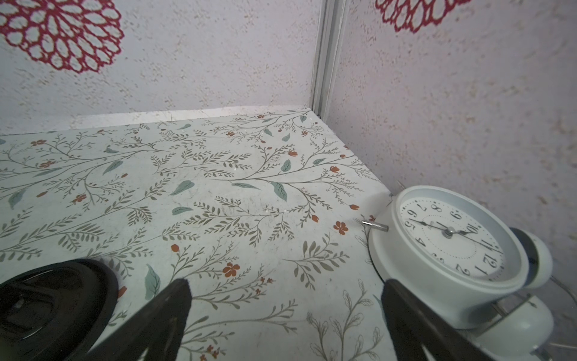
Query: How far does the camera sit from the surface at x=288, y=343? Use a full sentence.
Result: From the lens, the surface at x=288, y=343 is about 0.156 m away.
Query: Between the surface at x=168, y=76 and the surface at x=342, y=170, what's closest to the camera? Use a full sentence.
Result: Depth-wise, of the surface at x=168, y=76 and the surface at x=342, y=170, the nearer is the surface at x=342, y=170.
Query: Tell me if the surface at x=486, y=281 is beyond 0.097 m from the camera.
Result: yep
